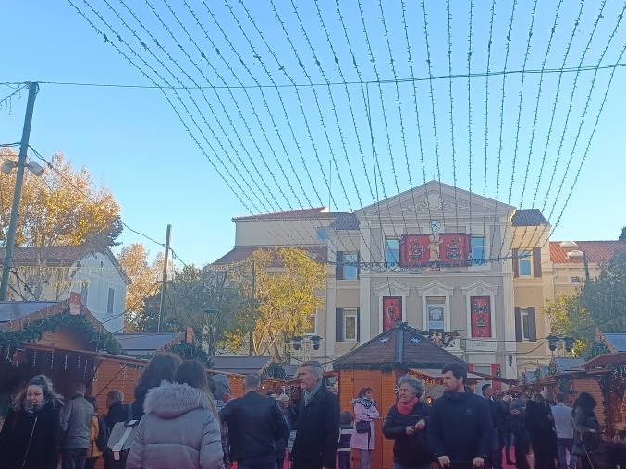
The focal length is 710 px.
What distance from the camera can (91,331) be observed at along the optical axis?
1078cm

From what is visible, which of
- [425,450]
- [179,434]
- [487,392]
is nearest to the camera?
[179,434]

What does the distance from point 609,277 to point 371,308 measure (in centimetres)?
1563

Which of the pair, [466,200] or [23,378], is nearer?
[23,378]

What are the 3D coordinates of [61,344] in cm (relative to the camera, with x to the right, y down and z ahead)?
(-349, 153, 1009)

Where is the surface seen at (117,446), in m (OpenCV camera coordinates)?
(-1.21, 1.32, 4.55)

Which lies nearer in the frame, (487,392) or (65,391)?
(65,391)

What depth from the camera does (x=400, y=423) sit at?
6785mm

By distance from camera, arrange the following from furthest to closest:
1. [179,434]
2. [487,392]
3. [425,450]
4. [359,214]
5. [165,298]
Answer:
1. [359,214]
2. [165,298]
3. [487,392]
4. [425,450]
5. [179,434]

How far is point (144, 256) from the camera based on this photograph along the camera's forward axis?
151ft

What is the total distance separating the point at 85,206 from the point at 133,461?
1138 inches

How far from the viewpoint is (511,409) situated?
61.4 ft

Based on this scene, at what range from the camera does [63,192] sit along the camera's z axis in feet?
103

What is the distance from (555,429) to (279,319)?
25.4m

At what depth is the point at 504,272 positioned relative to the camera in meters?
41.0

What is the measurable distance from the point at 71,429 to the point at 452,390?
4831mm

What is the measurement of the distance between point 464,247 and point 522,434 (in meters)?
22.3

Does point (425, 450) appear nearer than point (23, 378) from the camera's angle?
Yes

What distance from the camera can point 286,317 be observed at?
37.9 m

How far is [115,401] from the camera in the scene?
906 centimetres

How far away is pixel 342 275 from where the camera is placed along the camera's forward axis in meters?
43.2

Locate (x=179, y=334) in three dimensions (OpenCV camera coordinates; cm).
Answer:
(-289, 218, 1577)

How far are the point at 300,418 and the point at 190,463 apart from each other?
10.6ft
